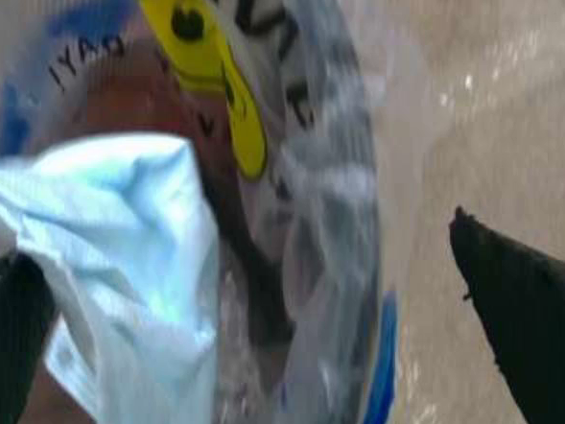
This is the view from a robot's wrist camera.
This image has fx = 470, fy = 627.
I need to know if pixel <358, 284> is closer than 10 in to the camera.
Yep.
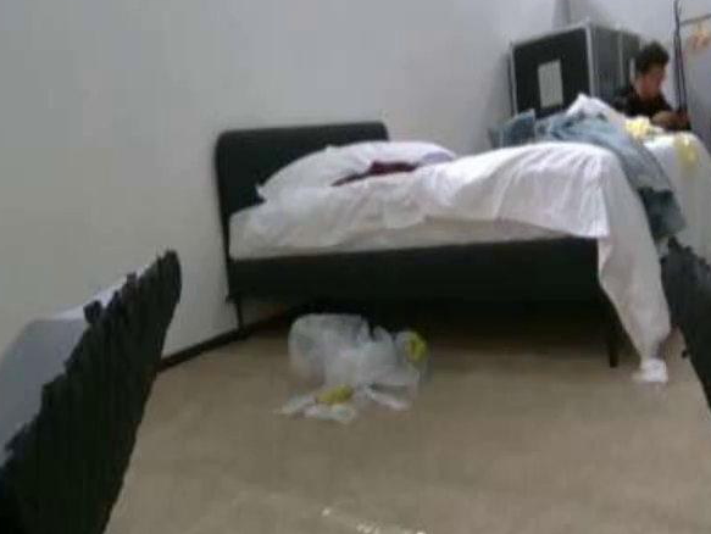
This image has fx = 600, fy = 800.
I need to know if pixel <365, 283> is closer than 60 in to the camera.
Nope.
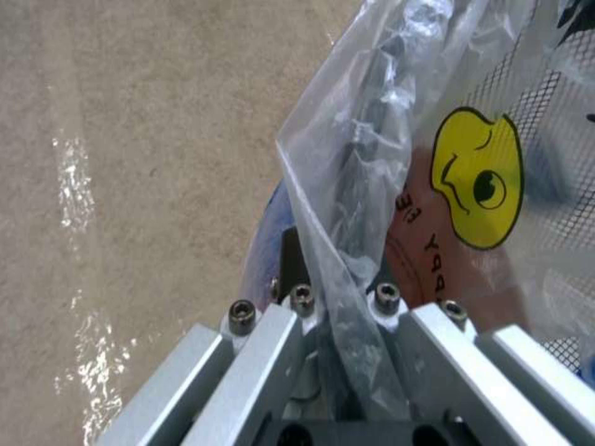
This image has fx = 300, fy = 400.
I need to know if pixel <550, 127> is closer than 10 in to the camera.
Yep.
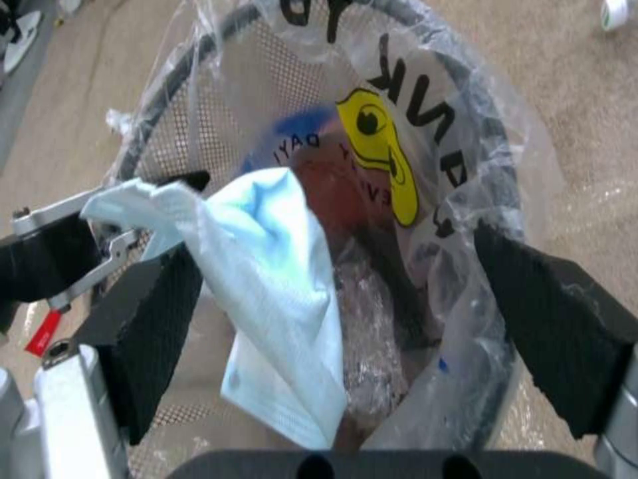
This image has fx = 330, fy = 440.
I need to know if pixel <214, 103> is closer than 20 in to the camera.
Yep.
